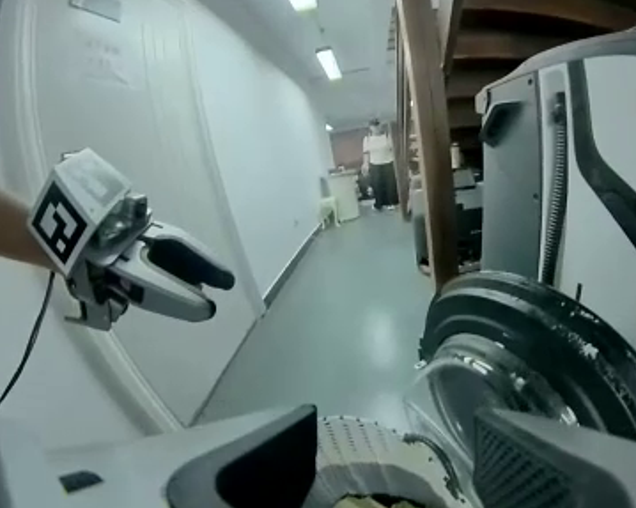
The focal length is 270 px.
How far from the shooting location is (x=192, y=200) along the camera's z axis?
1.459 m

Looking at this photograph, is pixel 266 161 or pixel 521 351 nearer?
pixel 521 351

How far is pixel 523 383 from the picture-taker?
20.7 cm

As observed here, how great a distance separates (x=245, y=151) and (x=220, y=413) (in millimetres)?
1822

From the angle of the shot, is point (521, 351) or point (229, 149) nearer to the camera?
point (521, 351)

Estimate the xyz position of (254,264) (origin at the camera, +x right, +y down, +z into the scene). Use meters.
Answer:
(-0.477, 0.075, 2.047)

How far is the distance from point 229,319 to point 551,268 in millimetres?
1629

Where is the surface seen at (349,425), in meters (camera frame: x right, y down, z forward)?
(0.048, 0.341, 0.469)

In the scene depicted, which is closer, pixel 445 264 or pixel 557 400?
pixel 557 400

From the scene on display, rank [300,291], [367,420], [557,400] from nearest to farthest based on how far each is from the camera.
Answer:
[557,400], [367,420], [300,291]

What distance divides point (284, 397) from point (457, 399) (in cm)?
107.9

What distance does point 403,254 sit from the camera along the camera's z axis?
2.413 metres

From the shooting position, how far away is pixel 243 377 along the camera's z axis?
1.384 metres

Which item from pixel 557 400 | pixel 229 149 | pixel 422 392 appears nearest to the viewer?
pixel 557 400

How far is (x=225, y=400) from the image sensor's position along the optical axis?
1.239 meters

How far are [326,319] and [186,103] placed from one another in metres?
1.548

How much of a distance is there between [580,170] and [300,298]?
198.7 cm

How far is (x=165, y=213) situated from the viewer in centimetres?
125.9

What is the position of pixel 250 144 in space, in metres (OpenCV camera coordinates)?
(-0.582, -0.906, 2.232)

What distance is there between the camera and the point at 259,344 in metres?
1.658

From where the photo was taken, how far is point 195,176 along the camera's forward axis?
4.946 feet

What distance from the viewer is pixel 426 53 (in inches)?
42.20

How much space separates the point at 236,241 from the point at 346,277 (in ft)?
3.170
